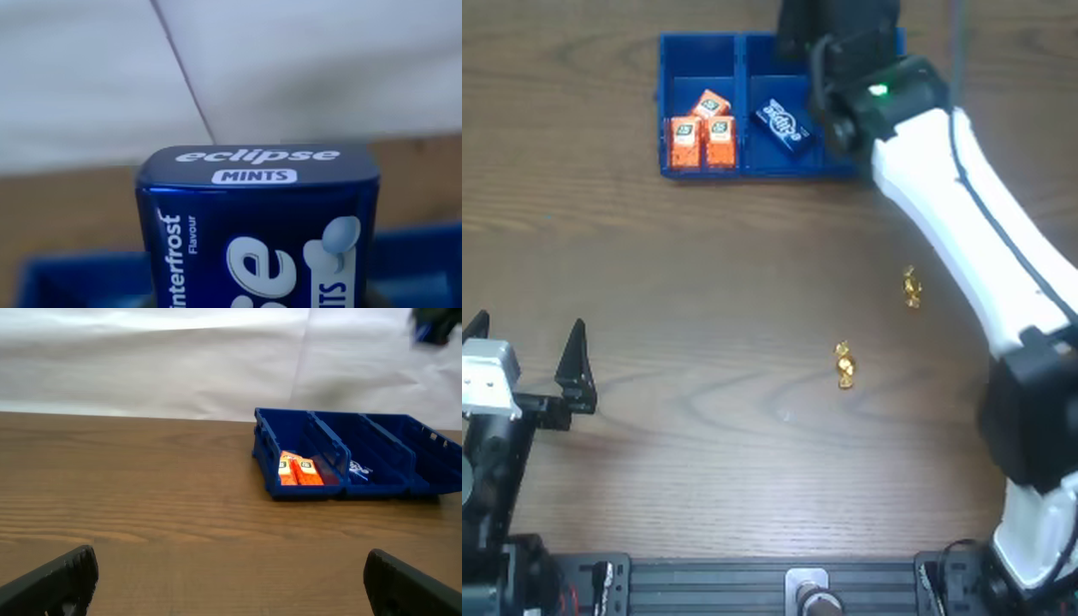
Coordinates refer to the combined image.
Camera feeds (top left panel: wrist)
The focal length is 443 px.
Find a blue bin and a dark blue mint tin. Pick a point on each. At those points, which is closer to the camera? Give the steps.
Blue bin: pixel (455, 298), depth ~ 31.7 cm
Dark blue mint tin: pixel (260, 230), depth ~ 6.6 cm
Comparison: 6.6 < 31.7
Closer to the camera: dark blue mint tin
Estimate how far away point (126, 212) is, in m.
0.412
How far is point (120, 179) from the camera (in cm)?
43.5
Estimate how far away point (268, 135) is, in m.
0.379
